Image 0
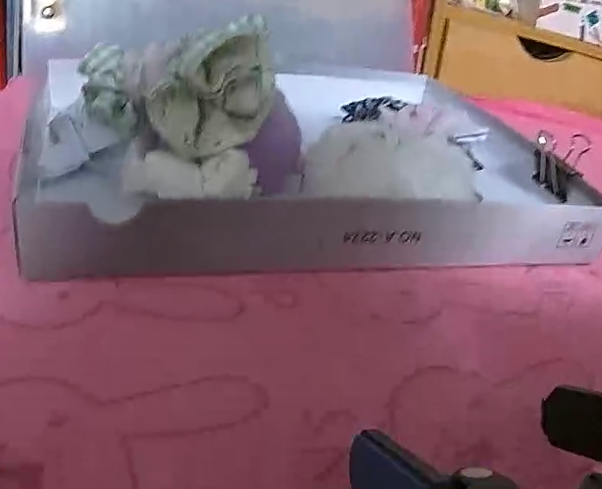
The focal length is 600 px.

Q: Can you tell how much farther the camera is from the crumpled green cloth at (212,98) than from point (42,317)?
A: 5.9 centimetres
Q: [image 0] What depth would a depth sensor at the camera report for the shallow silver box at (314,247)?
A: 24.5 centimetres
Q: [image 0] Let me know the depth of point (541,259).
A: 29.6 centimetres
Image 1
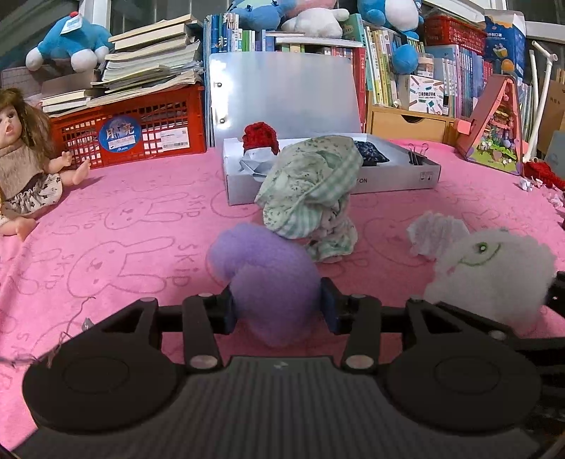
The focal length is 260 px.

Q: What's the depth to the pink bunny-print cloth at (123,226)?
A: 25.2 centimetres
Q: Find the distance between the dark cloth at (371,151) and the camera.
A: 39.3 centimetres
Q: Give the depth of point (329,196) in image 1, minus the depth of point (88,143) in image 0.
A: -12.1 centimetres
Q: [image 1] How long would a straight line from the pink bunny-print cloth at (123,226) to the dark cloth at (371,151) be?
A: 36.3 centimetres
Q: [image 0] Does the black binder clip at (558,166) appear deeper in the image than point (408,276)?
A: yes
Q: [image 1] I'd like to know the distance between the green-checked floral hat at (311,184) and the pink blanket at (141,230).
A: 19.0 centimetres
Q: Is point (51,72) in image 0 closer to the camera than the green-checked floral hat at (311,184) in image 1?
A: no
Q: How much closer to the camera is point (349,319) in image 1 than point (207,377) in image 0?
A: 9.0 centimetres
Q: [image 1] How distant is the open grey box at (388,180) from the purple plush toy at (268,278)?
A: 25.7 centimetres
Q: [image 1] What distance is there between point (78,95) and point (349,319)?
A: 61.2 centimetres
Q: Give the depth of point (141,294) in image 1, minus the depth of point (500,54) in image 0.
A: -37.7 centimetres
